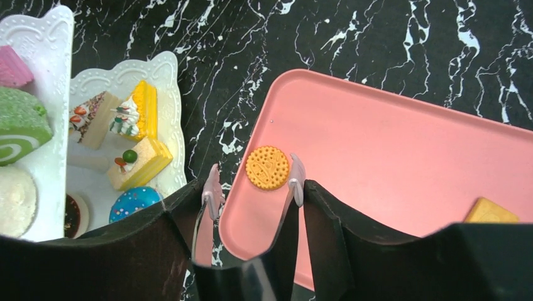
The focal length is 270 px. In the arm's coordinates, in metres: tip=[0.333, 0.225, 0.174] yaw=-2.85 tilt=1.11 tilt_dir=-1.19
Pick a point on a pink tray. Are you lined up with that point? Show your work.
Pink tray: pixel (406, 157)
Going straight down, the gripper lands at: (285, 200)
Gap right in the picture ≈ 0.130 m
Gap up in the picture ≈ 0.043 m
Picture right, in the arm's axes = (cos(yaw), sin(yaw)) = (cos(-2.85), sin(-2.85)) = (-0.958, -0.287)
Picture up, in the arm's axes = (-sin(yaw), cos(yaw)) = (0.287, -0.958)
Move = gap right × picture right + gap up × picture up = 0.130 × (-0.958, -0.287) + 0.043 × (0.287, -0.958) = (-0.112, -0.079) m
New position = tip + move = (0.333, 0.225) + (-0.112, -0.079) = (0.221, 0.146) m
Length of the move = √((-0.112)² + (-0.079)²) = 0.137 m
Lined up (within 0.02 m)? 0.137 ≥ 0.02, so no
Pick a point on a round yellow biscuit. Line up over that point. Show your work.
Round yellow biscuit: pixel (267, 162)
Going straight down, the gripper lands at: (285, 200)
Gap right in the picture ≈ -0.017 m
Gap up in the picture ≈ 0.041 m
Picture right, in the arm's axes = (cos(yaw), sin(yaw)) = (cos(-2.85), sin(-2.85)) = (-0.958, -0.287)
Picture up, in the arm's axes = (-sin(yaw), cos(yaw)) = (0.287, -0.958)
Move = gap right × picture right + gap up × picture up = -0.017 × (-0.958, -0.287) + 0.041 × (0.287, -0.958) = (0.028, -0.034) m
New position = tip + move = (0.333, 0.225) + (0.028, -0.034) = (0.361, 0.191) m
Length of the move = √(0.028² + (-0.034)²) = 0.044 m
Lined up before the move (within 0.02 m)? 0.044 ≥ 0.02, so no
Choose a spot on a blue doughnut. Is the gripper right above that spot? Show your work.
Blue doughnut: pixel (141, 197)
Going straight down, the gripper lands at: (285, 200)
Gap right in the picture ≈ -0.153 m
Gap up in the picture ≈ 0.005 m
Picture right, in the arm's axes = (cos(yaw), sin(yaw)) = (cos(-2.85), sin(-2.85)) = (-0.958, -0.287)
Picture up, in the arm's axes = (-sin(yaw), cos(yaw)) = (0.287, -0.958)
Move = gap right × picture right + gap up × picture up = -0.153 × (-0.958, -0.287) + 0.005 × (0.287, -0.958) = (0.148, 0.039) m
New position = tip + move = (0.333, 0.225) + (0.148, 0.039) = (0.481, 0.264) m
Length of the move = √(0.148² + 0.039²) = 0.153 m
Lined up (within 0.02 m)? 0.153 ≥ 0.02, so no
